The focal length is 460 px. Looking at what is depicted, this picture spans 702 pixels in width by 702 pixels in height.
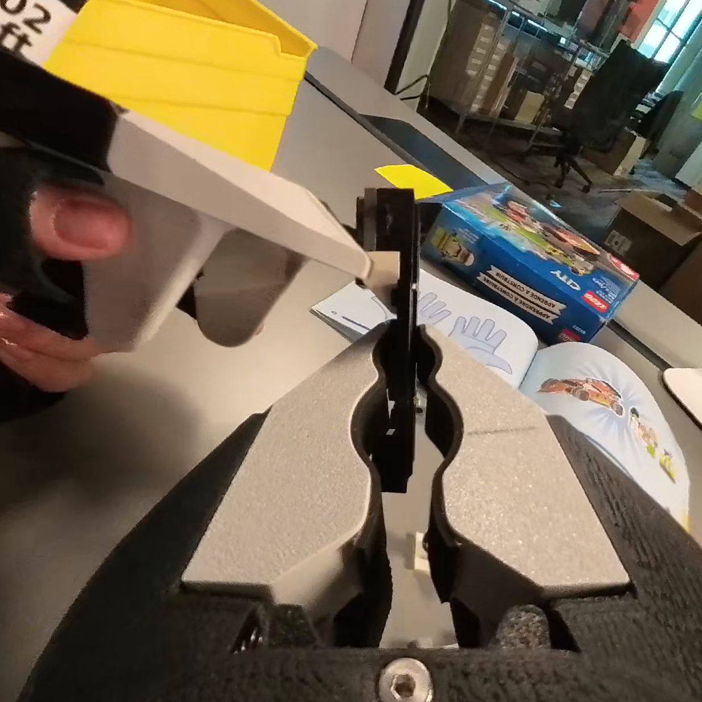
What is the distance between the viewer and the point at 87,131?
0.378ft

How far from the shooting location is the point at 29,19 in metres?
0.178

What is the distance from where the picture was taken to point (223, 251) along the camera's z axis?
0.177m

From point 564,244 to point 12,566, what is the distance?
1.325 ft

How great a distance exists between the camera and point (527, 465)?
79 mm

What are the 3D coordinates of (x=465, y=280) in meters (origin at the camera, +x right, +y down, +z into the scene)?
(0.097, -0.057, 0.372)

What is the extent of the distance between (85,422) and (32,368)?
29 mm

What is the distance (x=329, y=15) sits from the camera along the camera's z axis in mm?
3134

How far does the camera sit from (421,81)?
3.422 m

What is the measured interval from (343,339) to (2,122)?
18.3 cm

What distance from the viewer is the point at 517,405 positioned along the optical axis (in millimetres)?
94

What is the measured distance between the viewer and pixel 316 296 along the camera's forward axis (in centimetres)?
30.2

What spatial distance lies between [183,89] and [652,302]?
492mm

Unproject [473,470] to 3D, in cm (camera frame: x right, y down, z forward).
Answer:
(2.3, 2.2, 7.9)

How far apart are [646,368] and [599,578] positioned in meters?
0.384

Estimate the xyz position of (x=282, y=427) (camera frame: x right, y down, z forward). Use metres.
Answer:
(-0.013, 0.016, 0.095)

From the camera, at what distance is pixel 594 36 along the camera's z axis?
3.892m
